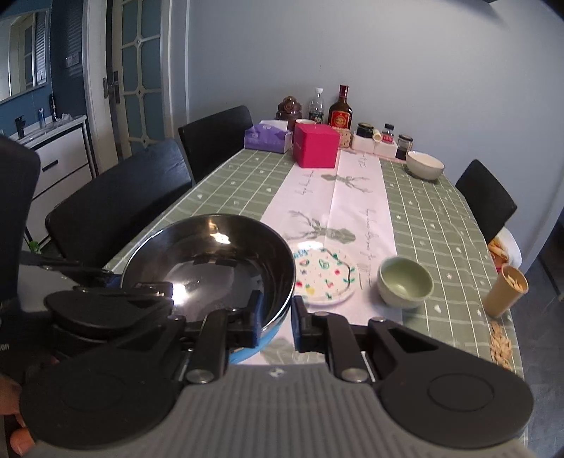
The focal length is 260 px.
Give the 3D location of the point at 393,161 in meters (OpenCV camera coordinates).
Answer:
(0.449, -0.298, 0.934)

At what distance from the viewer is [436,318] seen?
37.1 centimetres

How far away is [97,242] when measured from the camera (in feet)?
1.351

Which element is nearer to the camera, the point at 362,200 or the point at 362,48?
the point at 362,200

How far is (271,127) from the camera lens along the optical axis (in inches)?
33.24

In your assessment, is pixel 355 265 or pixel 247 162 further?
pixel 247 162

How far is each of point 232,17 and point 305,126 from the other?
696mm

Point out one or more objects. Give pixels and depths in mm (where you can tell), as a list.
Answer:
- painted plate [323, 277]: 433 mm
- cream bowl [425, 165]: 759 mm
- tan cup [506, 291]
- table [441, 218]: 619 mm
- white runner [353, 197]: 665 mm
- red box [316, 146]: 753 mm

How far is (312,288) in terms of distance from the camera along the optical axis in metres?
0.411

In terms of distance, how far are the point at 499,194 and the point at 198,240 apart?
81.7cm

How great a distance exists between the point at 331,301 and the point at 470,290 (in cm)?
30.6

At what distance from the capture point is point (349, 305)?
0.393m

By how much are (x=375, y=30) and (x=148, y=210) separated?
3.391ft

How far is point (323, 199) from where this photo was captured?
0.643 meters

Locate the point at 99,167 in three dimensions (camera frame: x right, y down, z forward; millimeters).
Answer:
(-1343, -527, 1604)

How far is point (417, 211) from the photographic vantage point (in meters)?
0.641

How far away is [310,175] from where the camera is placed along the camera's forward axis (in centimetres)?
75.5
